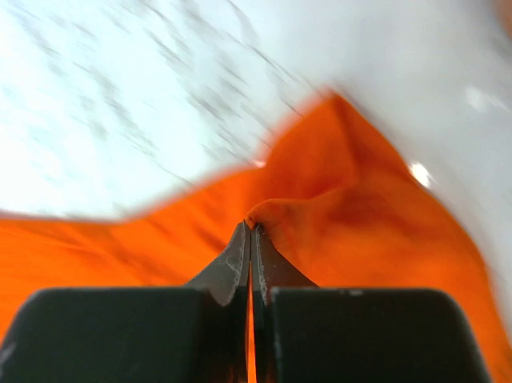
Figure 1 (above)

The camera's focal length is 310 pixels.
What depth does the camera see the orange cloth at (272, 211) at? 16.7cm
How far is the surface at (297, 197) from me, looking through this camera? 16.4cm
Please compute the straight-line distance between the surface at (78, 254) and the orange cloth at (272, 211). 16.0cm
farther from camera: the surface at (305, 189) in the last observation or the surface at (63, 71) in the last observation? the surface at (63, 71) in the last observation
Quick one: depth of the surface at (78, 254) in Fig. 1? 23.2cm
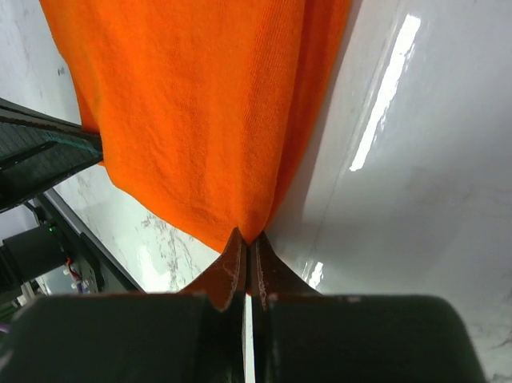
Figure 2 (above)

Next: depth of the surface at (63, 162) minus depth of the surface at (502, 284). 11.6cm
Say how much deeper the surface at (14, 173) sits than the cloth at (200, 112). 5.5cm
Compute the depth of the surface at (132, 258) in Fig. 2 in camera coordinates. 29.4cm
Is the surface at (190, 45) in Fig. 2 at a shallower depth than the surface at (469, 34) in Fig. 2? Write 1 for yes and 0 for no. 0
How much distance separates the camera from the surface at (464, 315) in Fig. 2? 9.8cm
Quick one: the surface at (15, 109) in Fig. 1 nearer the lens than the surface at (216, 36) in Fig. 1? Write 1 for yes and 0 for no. 0
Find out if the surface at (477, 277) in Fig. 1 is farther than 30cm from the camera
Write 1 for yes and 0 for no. 0
